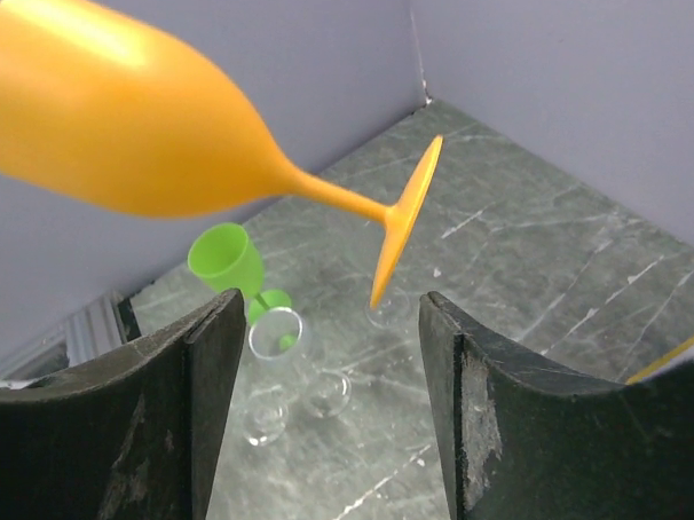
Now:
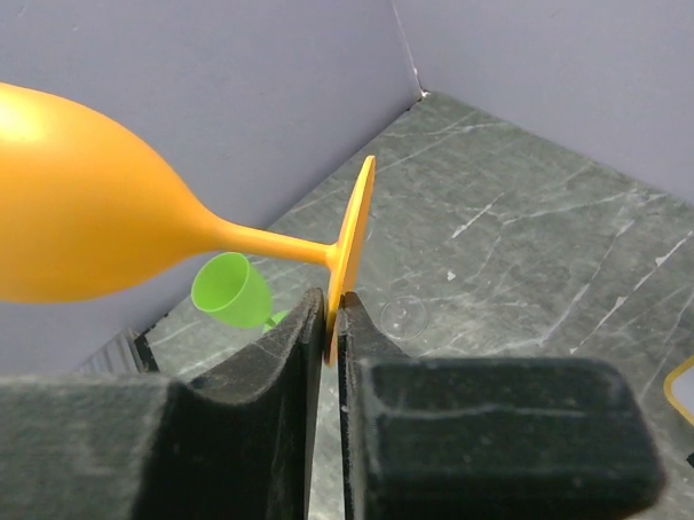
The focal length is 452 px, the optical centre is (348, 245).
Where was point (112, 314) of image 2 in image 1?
[100, 274]
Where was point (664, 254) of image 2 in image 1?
[636, 274]
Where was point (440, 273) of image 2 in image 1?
[427, 269]
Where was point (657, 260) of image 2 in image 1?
[629, 278]
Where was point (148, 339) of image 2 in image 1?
[132, 303]
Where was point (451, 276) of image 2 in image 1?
[437, 273]
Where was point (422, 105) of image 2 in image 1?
[425, 111]
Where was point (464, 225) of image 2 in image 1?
[454, 227]
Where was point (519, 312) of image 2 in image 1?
[497, 312]
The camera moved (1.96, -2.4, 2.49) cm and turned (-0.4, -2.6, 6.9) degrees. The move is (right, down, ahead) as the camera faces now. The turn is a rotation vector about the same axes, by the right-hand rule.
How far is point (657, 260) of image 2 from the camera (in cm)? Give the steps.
Match in image 1: (629, 278)
Lens distortion: small
Corrected for the turn = (629, 278) rotated by (0.4, 2.6, -6.9) degrees = (660, 240)
Shift in y = 240 − 260 = -20 px
Pixels from centre = 240 − 245 = -5 px
Depth = (focal length × move down − pixels from centre × move ahead) ÷ shift = (452 × (-2.4) − (-5) × 2.49) ÷ (-20) = (-1084.8 − (-12.45)) ÷ (-20) = -1072.35 ÷ (-20) = 53.6 cm
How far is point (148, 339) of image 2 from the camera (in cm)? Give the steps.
Match in image 1: (132, 303)
Lens distortion: small
Corrected for the turn = (132, 303) rotated by (0.4, 2.6, -6.9) degrees = (165, 322)
Shift in x = 165 − 148 = 17 px
Pixels from centre = 165 − 348 = -183 px
Depth = (focal length × move right − pixels from centre × move ahead) ÷ shift = (452 × 1.96 − (-183) × 2.49) ÷ 17 = (885.92 − (-455.67)) ÷ 17 = 1341.59 ÷ 17 = 78.9 cm
